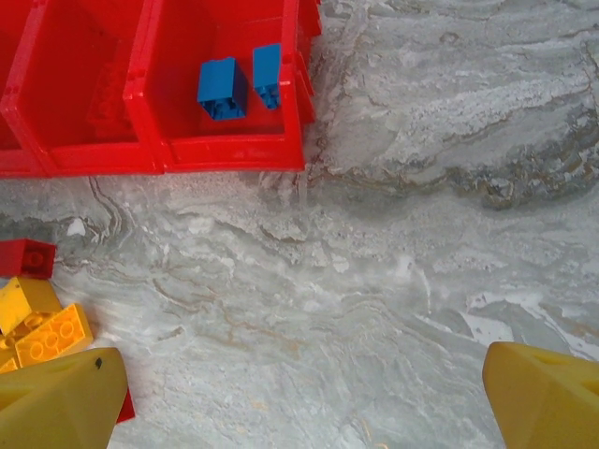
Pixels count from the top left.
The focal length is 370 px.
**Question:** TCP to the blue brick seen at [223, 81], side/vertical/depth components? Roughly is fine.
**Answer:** Shift 0.06 m to the left, 0.05 m up and 0.26 m forward.

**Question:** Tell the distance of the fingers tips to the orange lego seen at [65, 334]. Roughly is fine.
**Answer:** Estimated at 0.29 m.

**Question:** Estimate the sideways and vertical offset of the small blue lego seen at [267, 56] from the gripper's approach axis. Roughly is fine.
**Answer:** In the gripper's own frame, pointing the fingers straight at the small blue lego seen at [267, 56] calls for a shift of 0.03 m to the left and 0.07 m up.

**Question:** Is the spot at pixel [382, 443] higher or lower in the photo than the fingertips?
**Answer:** The spot at pixel [382, 443] is lower in the photo.

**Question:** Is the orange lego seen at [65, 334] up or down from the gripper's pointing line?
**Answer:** To aim directly at the orange lego seen at [65, 334], the end effector must shift, in its own frame, down.

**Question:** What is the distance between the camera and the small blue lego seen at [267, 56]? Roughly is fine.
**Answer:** It's 0.30 m away.

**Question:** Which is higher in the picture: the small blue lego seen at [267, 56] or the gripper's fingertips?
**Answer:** The small blue lego seen at [267, 56] is higher in the picture.

